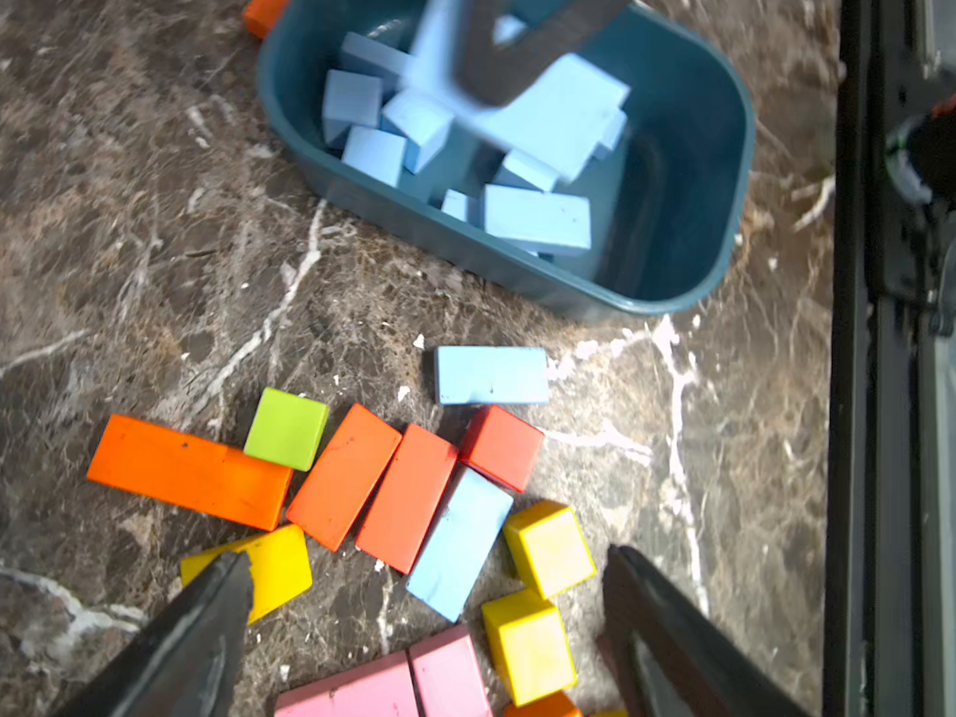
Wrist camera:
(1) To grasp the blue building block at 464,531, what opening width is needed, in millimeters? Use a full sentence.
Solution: The blue building block at 464,531 is roughly 30 mm across.
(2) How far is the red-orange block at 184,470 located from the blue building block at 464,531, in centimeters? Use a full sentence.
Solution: The segment joining the red-orange block at 184,470 and the blue building block at 464,531 has a length of 13.5 cm.
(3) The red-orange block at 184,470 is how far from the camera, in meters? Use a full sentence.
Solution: The red-orange block at 184,470 has a depth from the camera of 0.210 m.
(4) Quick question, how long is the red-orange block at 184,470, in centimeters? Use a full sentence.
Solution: In real life, the red-orange block at 184,470 is about 8.8 cm long.
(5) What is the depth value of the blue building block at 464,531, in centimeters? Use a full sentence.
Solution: Relative to the camera, the blue building block at 464,531 sits at a depth of 21.8 cm.
